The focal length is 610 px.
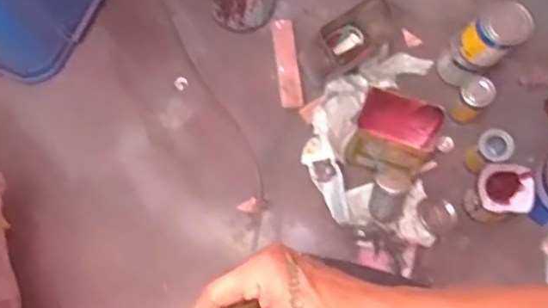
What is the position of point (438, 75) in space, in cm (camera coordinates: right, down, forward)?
(39.6, -19.1, 153.7)

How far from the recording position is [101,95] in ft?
4.802

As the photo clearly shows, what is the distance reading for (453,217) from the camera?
1.459 meters

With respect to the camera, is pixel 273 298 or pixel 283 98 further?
pixel 283 98

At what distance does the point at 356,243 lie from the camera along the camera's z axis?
56.18 inches

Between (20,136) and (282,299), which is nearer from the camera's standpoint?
(282,299)

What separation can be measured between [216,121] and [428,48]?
0.569 m

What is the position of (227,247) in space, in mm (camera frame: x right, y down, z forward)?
(-110, 215, 1397)

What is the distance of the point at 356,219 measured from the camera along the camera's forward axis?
4.709 feet

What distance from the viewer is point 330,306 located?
1.325 feet

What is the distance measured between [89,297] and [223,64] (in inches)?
25.39

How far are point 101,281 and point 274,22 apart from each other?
757 millimetres

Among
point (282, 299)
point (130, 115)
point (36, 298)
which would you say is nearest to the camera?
point (282, 299)

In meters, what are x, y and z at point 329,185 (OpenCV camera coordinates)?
(0.124, 0.074, 1.439)

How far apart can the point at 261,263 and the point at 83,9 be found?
123.0cm

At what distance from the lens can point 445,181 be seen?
1458 mm

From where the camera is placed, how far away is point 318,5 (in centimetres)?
158.6

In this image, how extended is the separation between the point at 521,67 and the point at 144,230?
98.4 cm

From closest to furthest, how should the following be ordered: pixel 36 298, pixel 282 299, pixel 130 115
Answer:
1. pixel 282 299
2. pixel 36 298
3. pixel 130 115

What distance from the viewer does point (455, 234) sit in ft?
4.783

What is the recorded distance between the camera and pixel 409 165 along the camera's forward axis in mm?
1405

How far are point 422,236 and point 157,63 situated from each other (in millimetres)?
760
